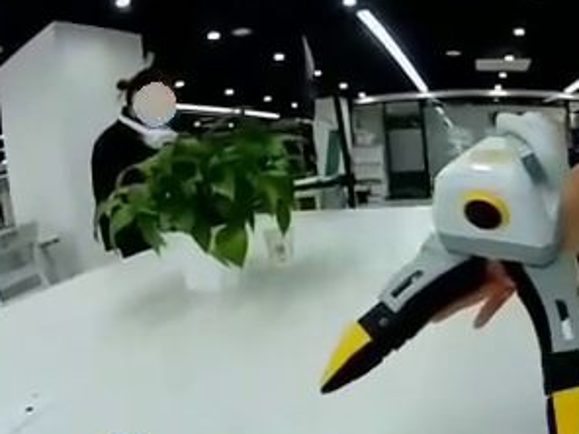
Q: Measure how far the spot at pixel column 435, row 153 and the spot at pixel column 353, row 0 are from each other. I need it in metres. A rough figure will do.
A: 2.6 meters
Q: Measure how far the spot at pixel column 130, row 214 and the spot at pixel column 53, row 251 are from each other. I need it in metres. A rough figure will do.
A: 2.6 meters
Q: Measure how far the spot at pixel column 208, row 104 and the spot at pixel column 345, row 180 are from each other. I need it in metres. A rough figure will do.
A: 3.9 meters
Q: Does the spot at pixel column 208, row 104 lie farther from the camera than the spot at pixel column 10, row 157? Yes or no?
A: yes
